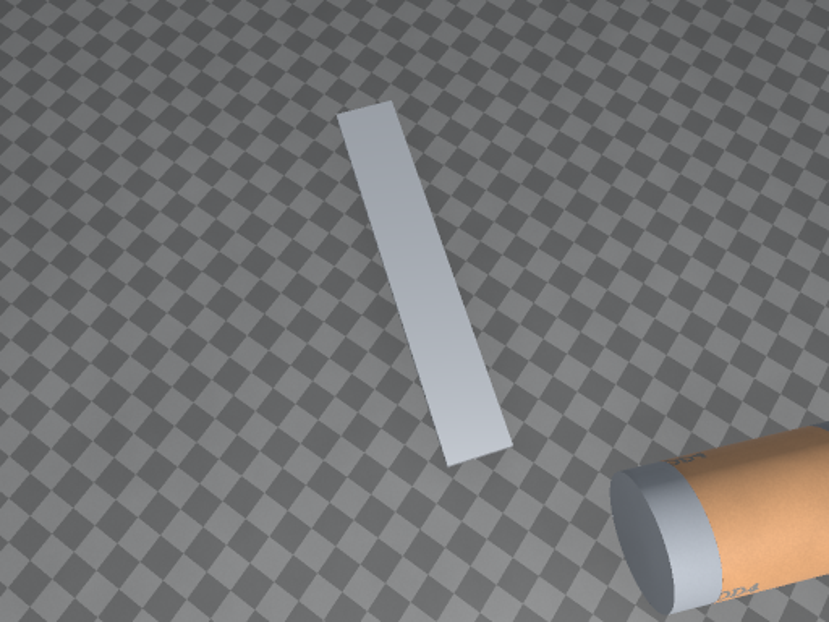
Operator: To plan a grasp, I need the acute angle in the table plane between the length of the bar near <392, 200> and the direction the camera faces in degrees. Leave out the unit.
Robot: 17
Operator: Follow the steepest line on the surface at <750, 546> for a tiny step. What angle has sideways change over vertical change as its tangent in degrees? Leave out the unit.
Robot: 71
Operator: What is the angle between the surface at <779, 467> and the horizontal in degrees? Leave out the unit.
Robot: 33
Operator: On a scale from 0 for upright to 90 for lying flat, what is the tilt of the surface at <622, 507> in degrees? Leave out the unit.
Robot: 0
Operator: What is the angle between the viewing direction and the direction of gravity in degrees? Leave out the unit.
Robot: 19
